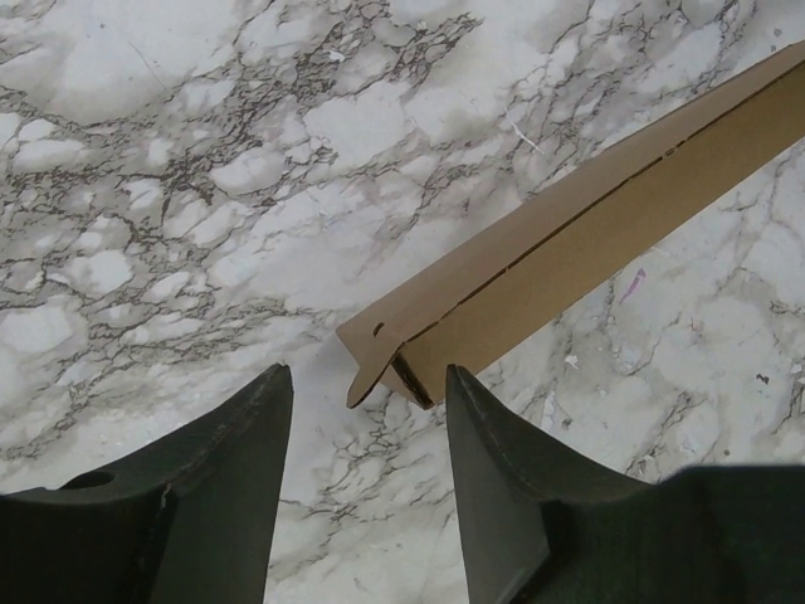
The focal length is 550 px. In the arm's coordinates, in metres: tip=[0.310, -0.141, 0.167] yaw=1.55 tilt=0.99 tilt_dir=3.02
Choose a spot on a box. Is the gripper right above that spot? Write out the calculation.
Box: at (464, 311)
Spot straight below the gripper: (335, 374)
Gap right in the image ≈ 0.034 m
Gap up in the image ≈ 0.020 m
Image right, in the arm's axes = (cos(yaw), sin(yaw)) = (cos(1.55), sin(1.55)) = (0.021, 1.000)
Image up, in the arm's axes = (-sin(yaw), cos(yaw)) = (-1.000, 0.021)
Move = gap right × image right + gap up × image up = 0.034 × (0.021, 1.000) + 0.020 × (-1.000, 0.021) = (-0.019, 0.034) m
Target = tip + move = (0.310, -0.141) + (-0.019, 0.034) = (0.291, -0.107) m
Length of the move = √((-0.019)² + 0.034²) = 0.039 m
Lined up (within 0.02 m)? 0.039 ≥ 0.02, so no
